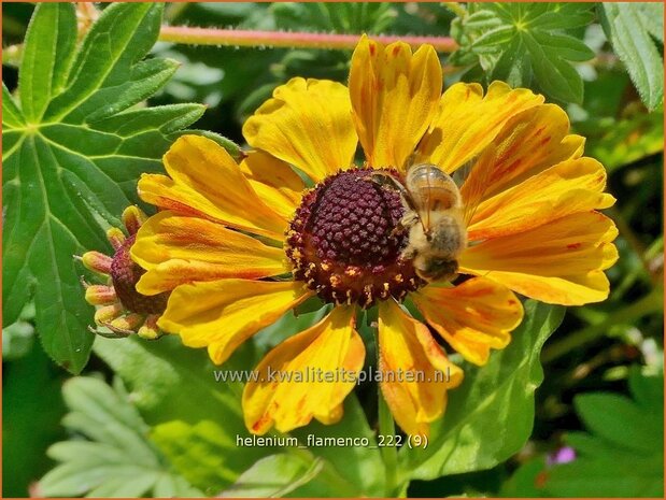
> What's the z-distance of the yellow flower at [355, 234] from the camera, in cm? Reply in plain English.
Depth: 16.4 centimetres.
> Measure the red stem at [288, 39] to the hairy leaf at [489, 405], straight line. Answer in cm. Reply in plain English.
6.4 centimetres
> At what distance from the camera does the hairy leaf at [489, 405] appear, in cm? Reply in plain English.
Maybe 17.3 centimetres.
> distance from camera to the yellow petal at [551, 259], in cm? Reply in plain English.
Somewhere near 15.7 centimetres.
